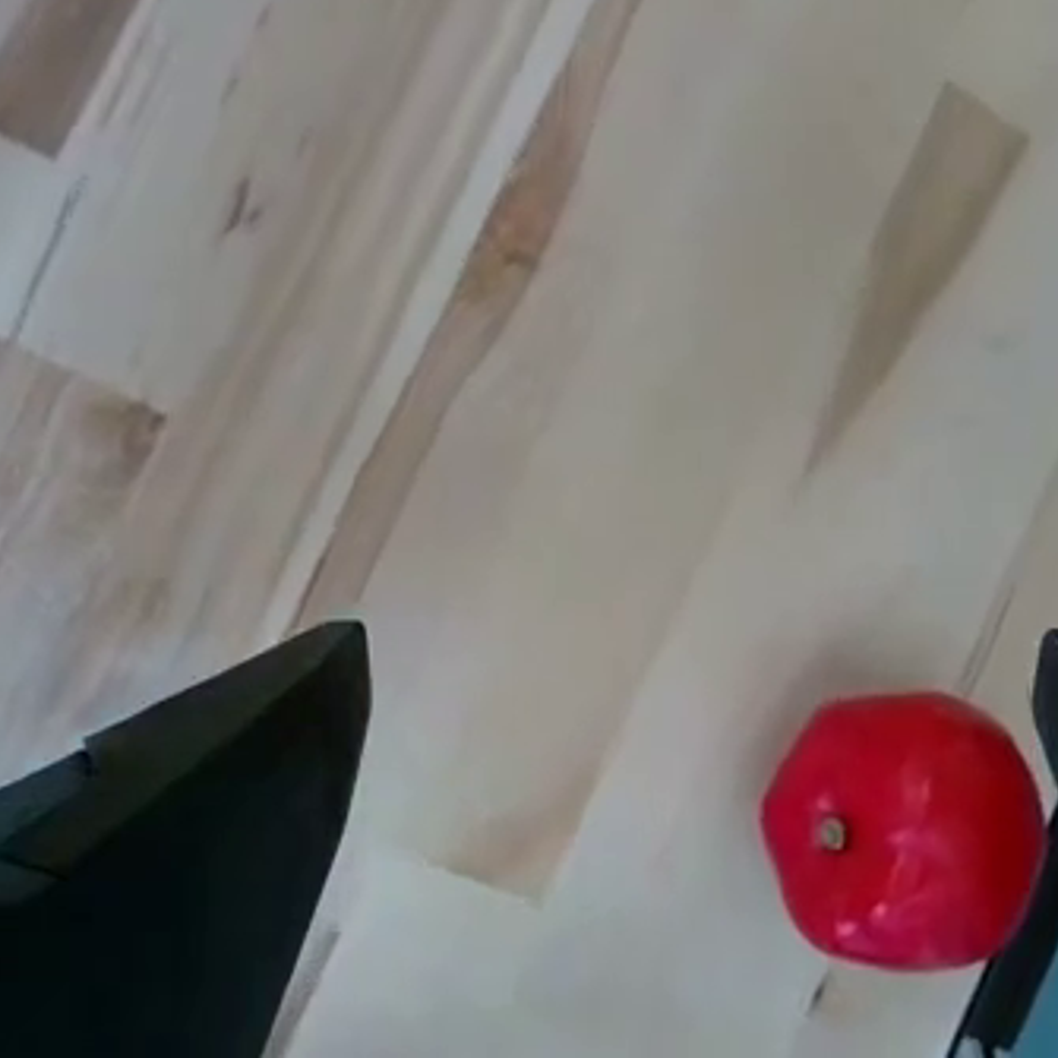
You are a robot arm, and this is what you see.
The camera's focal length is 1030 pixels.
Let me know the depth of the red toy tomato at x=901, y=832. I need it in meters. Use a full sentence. The red toy tomato at x=901, y=832 lies at roughly 0.228 m from the camera.
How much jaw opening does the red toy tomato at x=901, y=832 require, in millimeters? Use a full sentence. The width across the red toy tomato at x=901, y=832 works out to 65 mm.
